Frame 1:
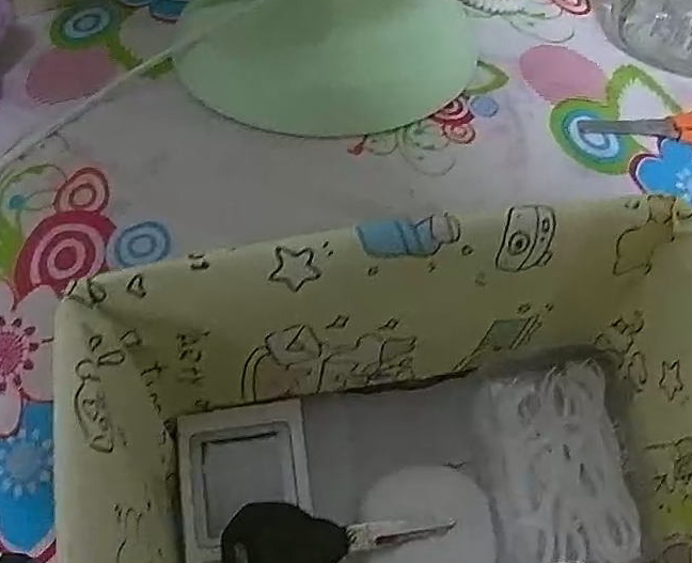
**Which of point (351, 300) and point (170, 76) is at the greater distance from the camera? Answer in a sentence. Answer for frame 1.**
Between point (351, 300) and point (170, 76), the greater distance from the camera belongs to point (170, 76).

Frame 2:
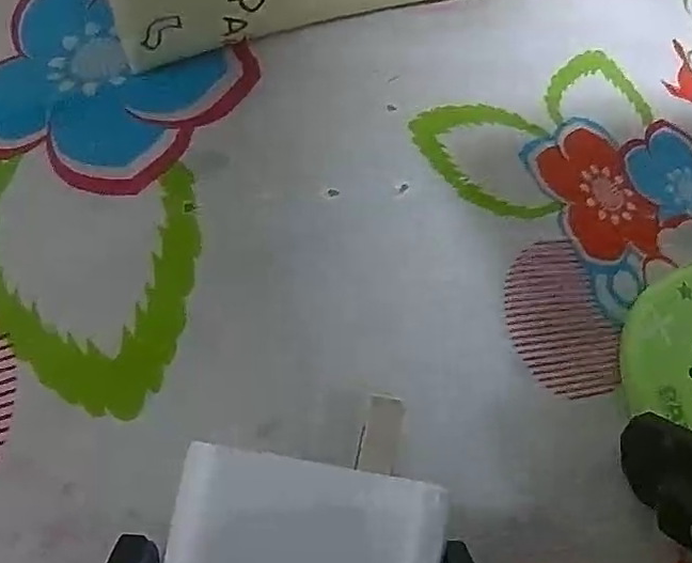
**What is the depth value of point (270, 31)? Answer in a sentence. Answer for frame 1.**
The camera sees point (270, 31) at a depth of 33.3 centimeters.

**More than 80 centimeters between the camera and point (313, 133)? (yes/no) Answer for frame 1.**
No.

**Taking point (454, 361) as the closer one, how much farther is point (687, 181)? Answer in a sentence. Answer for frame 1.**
The extra depth of point (687, 181) over point (454, 361) is 10.1 centimeters.

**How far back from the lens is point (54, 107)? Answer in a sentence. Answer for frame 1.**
Looking through the camera, point (54, 107) is about 33.8 centimeters away.

